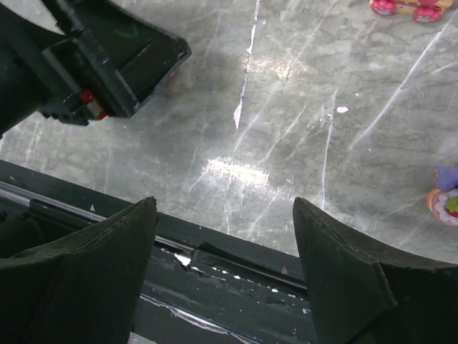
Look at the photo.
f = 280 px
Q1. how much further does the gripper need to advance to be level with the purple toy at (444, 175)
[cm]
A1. 4.5

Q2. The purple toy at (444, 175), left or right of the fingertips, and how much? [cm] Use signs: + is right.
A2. +15.5

